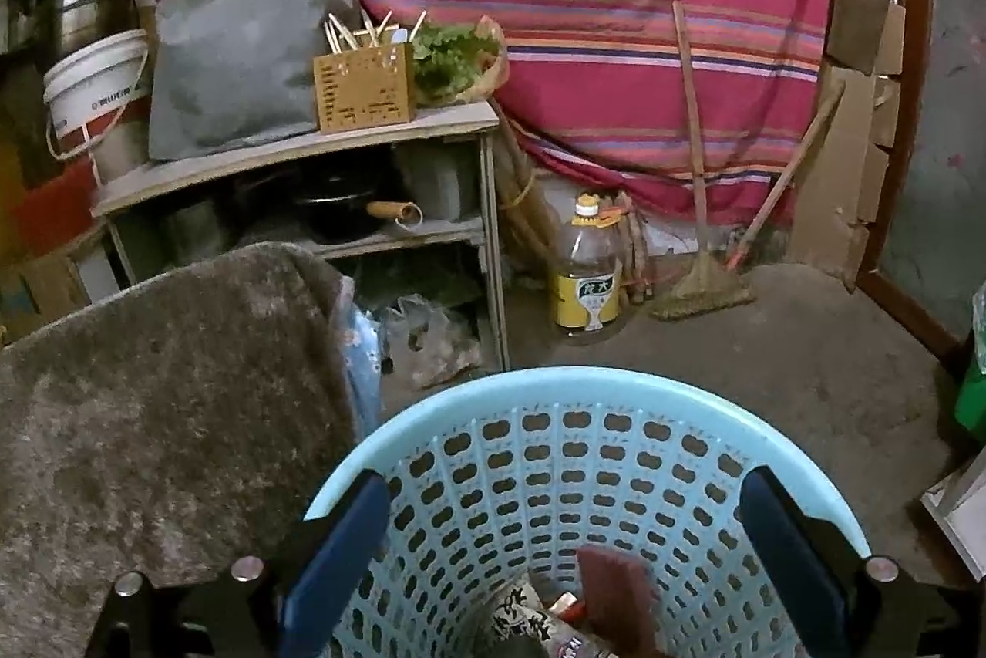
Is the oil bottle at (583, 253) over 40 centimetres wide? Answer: No
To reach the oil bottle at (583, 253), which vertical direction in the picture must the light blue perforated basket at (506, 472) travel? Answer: Up
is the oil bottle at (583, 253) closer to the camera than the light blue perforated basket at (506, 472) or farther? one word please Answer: Farther
